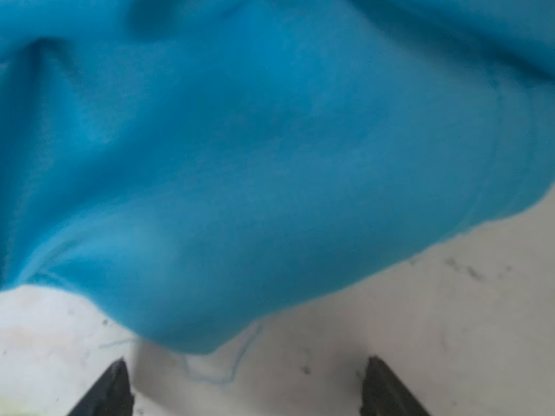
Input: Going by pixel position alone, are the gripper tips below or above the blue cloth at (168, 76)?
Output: below
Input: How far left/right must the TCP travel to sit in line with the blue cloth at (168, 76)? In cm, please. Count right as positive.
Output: -1.7
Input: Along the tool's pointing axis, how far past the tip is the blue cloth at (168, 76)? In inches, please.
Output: 1.0
